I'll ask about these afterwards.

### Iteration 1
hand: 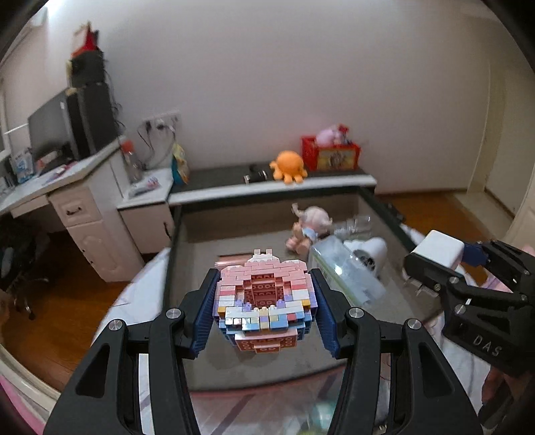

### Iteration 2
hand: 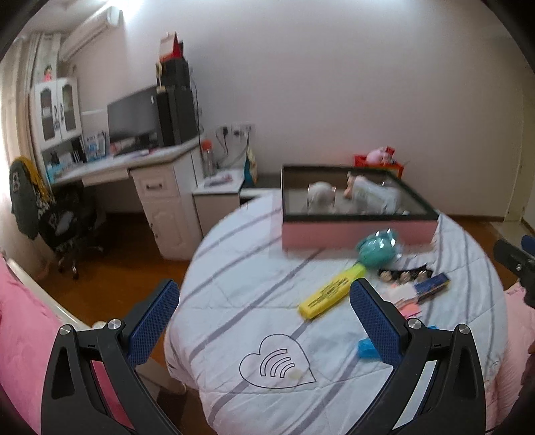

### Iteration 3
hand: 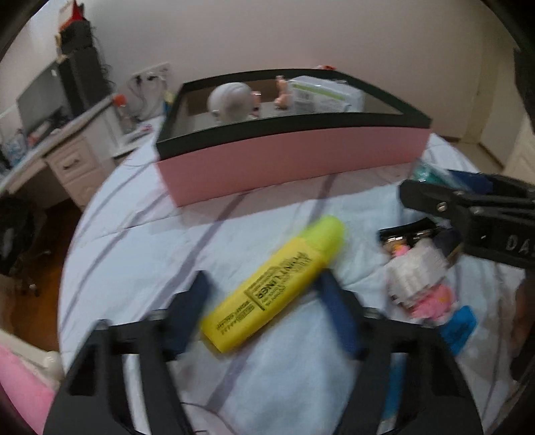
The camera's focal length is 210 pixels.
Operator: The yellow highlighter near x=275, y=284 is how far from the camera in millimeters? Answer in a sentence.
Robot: In camera coordinates, the yellow highlighter near x=275, y=284 has a depth of 101 mm.
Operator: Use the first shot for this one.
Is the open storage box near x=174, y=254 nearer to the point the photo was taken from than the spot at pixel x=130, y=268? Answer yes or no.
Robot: yes
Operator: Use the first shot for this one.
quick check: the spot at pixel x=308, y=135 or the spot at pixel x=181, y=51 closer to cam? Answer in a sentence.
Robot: From the camera's viewpoint, the closer of the spot at pixel x=308, y=135 and the spot at pixel x=181, y=51 is the spot at pixel x=181, y=51.
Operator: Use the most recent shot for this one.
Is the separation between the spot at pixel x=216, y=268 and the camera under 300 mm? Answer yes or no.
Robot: yes
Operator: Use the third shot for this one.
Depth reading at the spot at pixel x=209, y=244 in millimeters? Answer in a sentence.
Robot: The distance from the camera to the spot at pixel x=209, y=244 is 133 mm.
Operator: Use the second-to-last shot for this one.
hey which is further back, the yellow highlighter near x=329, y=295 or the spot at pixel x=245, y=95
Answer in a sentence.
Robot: Of the yellow highlighter near x=329, y=295 and the spot at pixel x=245, y=95, the more remote from the camera is the spot at pixel x=245, y=95.
